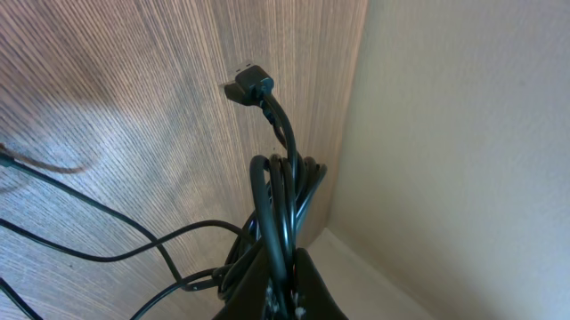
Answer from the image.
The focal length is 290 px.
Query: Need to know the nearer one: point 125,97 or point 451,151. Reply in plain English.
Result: Between point 451,151 and point 125,97, the nearer to the camera turns out to be point 125,97.
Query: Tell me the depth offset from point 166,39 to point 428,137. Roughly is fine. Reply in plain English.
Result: The distance from the camera to point 428,137 exceeds that to point 166,39 by 24 cm.
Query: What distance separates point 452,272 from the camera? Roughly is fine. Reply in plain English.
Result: The estimated depth of point 452,272 from the camera is 61 cm.
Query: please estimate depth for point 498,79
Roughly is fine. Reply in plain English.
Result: Measured from the camera, point 498,79 is 33 cm away.
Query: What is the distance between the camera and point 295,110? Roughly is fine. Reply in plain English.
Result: Point 295,110 has a depth from the camera of 39 cm.
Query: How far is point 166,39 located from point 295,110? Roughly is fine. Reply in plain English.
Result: Measured in 3D, the distance from point 166,39 to point 295,110 is 21 cm.
